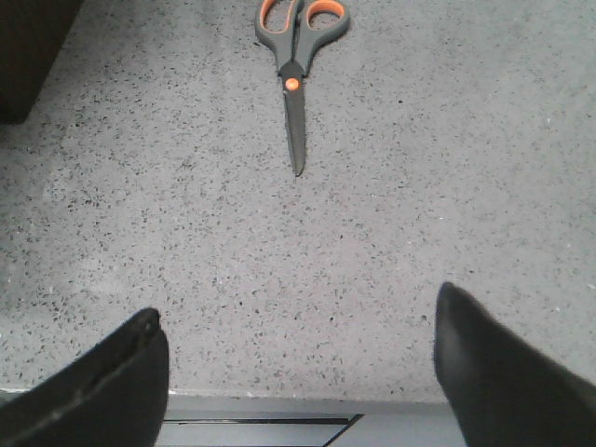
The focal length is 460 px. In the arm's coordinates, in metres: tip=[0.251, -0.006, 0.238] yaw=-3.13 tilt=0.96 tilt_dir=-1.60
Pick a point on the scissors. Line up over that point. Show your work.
Scissors: pixel (292, 47)
Spot straight below the gripper: (293, 430)
Offset right in the image: about 0.001 m
Offset up in the image: about 0.275 m
Image right, in the arm's axes = (cos(yaw), sin(yaw)) = (cos(-3.13), sin(-3.13)) = (-1.000, -0.012)
Image up, in the arm's axes = (-sin(yaw), cos(yaw)) = (0.012, -1.000)
Move = offset right * image right + offset up * image up = 0.001 * (-1.000, -0.012) + 0.275 * (0.012, -1.000) = (0.002, -0.275) m
New position = tip + move = (0.251, -0.006) + (0.002, -0.275) = (0.253, -0.281) m
Distance to move = sqrt(0.002^2 + (-0.275)^2) = 0.275 m
Lined up before the move (within 0.02 m)? 0.275 >= 0.02, so no
